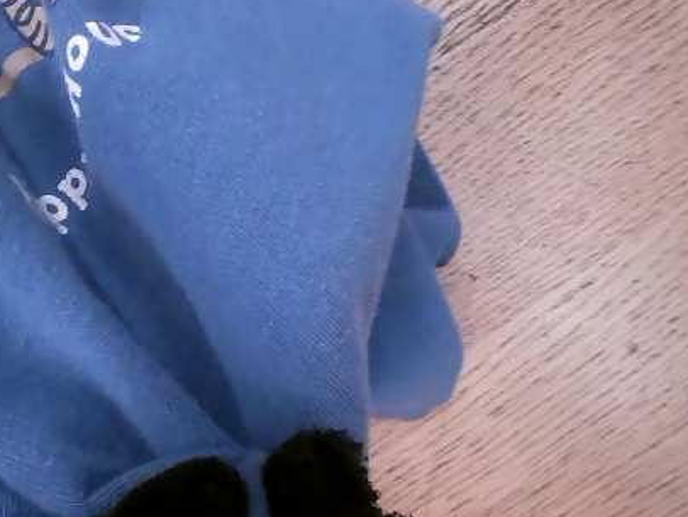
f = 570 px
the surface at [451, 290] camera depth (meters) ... 0.201
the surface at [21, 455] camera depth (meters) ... 0.113
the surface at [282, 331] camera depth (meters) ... 0.119
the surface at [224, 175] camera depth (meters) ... 0.125
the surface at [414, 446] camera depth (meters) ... 0.209
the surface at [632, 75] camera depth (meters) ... 0.192
